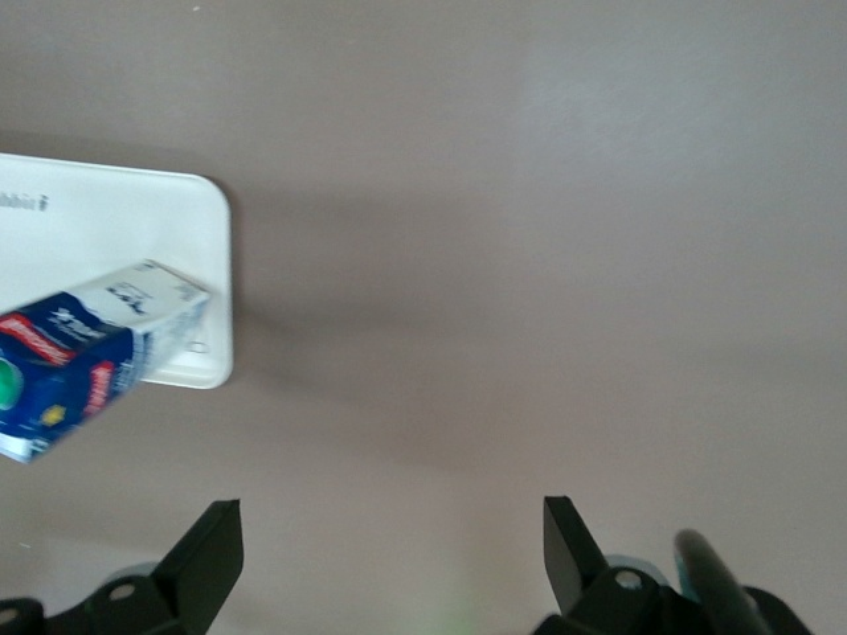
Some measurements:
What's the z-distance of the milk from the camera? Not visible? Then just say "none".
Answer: 0.352 m
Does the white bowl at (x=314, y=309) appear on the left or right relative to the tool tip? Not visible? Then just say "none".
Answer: none
